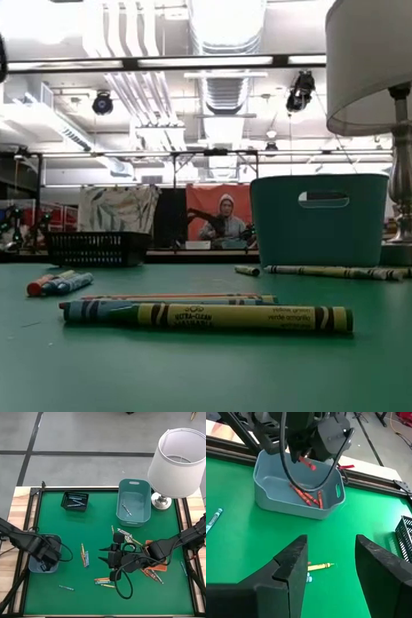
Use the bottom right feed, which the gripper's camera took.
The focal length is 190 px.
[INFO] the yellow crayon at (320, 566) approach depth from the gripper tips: 22 centimeters
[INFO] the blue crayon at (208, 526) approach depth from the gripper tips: 22 centimeters
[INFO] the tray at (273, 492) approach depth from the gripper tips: 36 centimeters
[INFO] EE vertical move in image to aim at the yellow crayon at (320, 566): down
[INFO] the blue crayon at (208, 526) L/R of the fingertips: left
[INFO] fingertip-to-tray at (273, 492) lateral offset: 12 centimeters left
